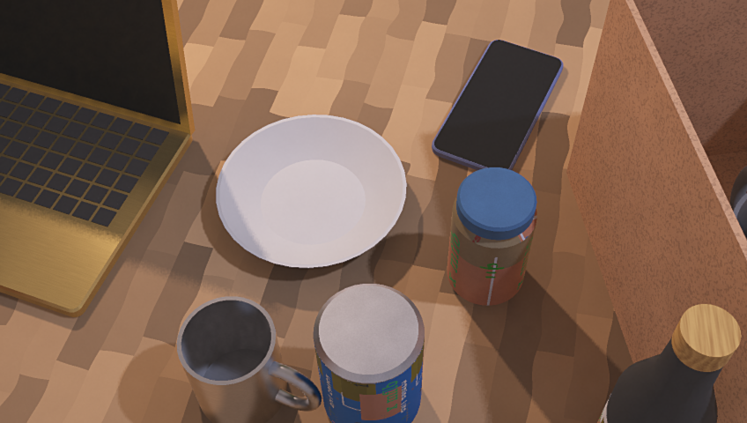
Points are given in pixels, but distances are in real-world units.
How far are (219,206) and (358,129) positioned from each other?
0.144 metres

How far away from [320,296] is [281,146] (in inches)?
6.04

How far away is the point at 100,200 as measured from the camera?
0.780 m

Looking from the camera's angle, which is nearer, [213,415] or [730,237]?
[730,237]

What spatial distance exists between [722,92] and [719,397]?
29.2cm

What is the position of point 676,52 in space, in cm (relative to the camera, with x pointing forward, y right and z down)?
(68.9, 23.2, -12.2)

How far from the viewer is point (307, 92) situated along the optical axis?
2.843ft

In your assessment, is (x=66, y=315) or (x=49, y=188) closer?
(x=66, y=315)

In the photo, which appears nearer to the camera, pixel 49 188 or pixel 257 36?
pixel 49 188

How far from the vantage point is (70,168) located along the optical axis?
0.801m

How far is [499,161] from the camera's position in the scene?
802 mm

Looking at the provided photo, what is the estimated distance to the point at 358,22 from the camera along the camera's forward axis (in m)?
0.921

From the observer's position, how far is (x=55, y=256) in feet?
2.457

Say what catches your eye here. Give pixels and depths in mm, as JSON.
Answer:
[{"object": "phone", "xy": [498, 107], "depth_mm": 840}, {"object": "can", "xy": [370, 355], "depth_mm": 583}]

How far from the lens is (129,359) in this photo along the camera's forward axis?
0.706 meters

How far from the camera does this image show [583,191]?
2.499 feet

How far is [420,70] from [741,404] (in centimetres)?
46.7

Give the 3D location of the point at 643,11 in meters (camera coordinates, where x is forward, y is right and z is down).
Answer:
(0.648, 0.194, -0.144)
